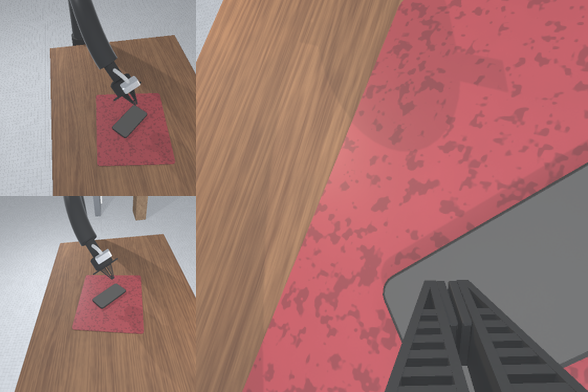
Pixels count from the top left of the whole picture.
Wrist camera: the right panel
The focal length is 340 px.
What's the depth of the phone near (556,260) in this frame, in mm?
Approx. 159 millimetres.

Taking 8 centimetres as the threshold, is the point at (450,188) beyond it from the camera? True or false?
True.

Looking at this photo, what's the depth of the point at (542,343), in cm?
Approx. 15.1 centimetres.

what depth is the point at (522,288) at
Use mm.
Approx. 161 millimetres.

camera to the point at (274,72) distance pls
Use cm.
Approx. 30.4 centimetres.

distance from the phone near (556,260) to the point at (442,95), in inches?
Approx. 4.8 inches.

